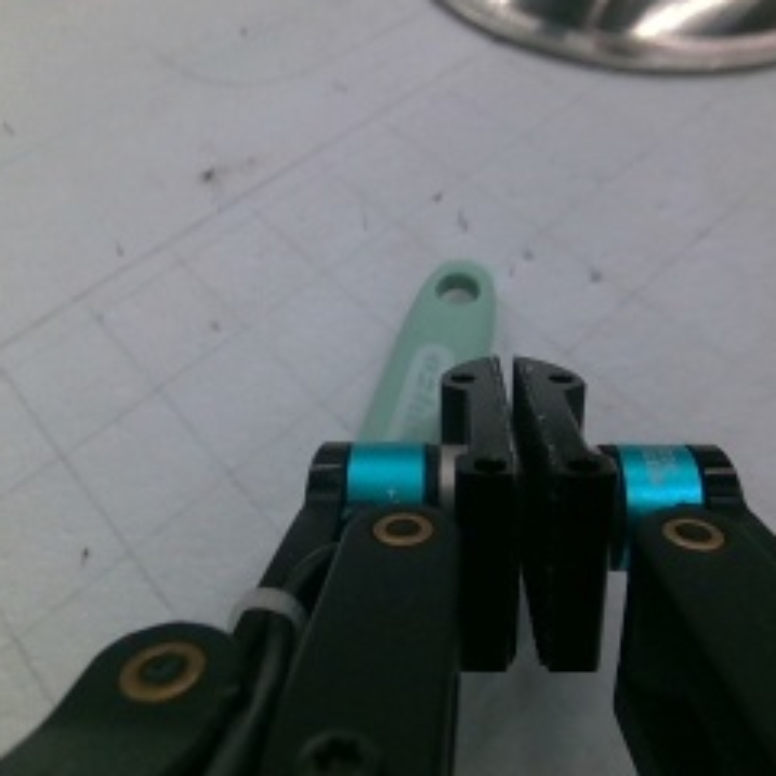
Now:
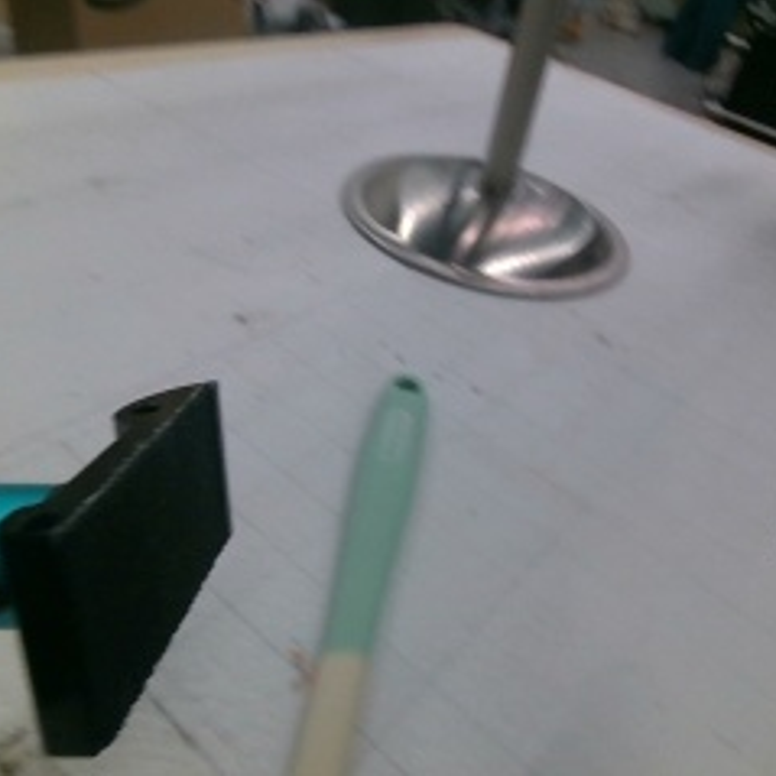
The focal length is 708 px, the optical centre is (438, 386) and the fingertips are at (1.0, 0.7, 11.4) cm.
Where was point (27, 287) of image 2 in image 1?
out of view
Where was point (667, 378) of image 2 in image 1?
out of view
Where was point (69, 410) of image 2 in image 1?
out of view
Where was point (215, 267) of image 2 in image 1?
[185, 89]
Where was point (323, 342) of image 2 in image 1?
[335, 205]
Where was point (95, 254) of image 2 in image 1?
[14, 92]
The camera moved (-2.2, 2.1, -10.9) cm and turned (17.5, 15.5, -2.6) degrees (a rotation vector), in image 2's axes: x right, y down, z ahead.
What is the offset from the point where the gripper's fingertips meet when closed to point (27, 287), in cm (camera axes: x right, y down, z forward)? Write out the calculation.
In image 1: out of view, so can't triangulate
Depth by eye: about 24.7 cm
Right of the camera: about -14.5 cm
Down from the camera: about -3.5 cm
Offset = (right, down, depth) - fingertips = (-14.5, -3.5, 24.7) - (1.0, 0.7, 11.4) = (-15.5, -4.2, 13.3) cm
Would closing now pinch that exact spot? no
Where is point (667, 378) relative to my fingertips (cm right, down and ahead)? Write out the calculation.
In image 1: out of view, so can't triangulate
Depth by eye: about 28.7 cm
Right of the camera = (x - centre x) * depth / focal length = (667 - 438) * 28.7 / 708 = 9.3 cm
Down from the camera = (y - centre y) * depth / focal length = (378 - 386) * 28.7 / 708 = -0.3 cm
Offset = (right, down, depth) - fingertips = (9.3, -0.3, 28.7) - (1.0, 0.7, 11.4) = (8.3, -1.0, 17.3) cm
Would closing now pinch that exact spot? no
